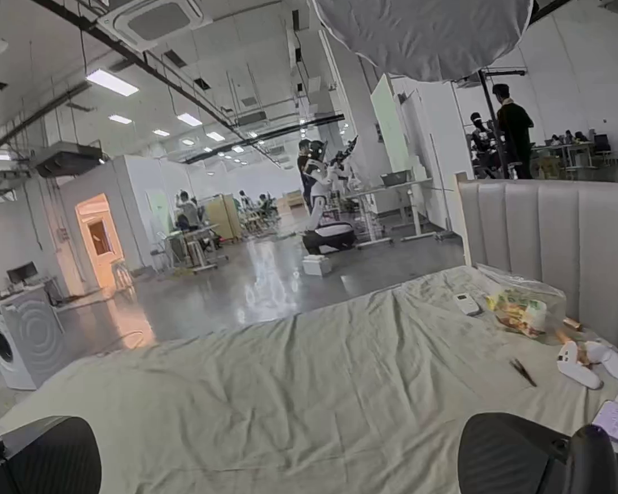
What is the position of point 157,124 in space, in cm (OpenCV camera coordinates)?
(-389.2, -326.1, 738.1)

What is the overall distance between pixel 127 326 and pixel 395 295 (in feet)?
11.53

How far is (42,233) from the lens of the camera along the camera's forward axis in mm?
5960

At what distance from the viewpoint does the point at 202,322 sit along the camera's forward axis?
2.99m

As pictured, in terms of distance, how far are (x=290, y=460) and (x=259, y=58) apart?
8.89 m

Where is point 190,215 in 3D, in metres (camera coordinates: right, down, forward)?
(-2.661, -0.730, 6.881)

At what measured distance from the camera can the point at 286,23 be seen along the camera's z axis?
6016mm

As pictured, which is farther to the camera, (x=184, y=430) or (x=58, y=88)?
(x=58, y=88)

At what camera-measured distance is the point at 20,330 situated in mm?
1900

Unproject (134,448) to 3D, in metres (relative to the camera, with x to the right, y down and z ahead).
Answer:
(-0.417, 0.491, 0.597)

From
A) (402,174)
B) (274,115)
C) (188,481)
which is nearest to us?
(188,481)

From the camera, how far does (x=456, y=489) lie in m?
0.37

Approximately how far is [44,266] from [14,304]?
5.69 meters

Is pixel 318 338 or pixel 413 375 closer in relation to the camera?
pixel 413 375

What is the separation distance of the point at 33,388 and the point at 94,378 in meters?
1.87

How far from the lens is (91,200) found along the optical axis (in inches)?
258.31

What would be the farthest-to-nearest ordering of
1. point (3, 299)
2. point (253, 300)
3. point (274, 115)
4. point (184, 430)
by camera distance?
point (274, 115) → point (253, 300) → point (3, 299) → point (184, 430)

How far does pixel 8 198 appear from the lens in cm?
537.3

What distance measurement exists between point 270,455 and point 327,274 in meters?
2.98

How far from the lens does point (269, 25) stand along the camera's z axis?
20.790 feet

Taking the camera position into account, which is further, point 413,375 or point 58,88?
point 58,88

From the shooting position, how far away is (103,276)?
6.67 meters

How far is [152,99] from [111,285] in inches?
184.69
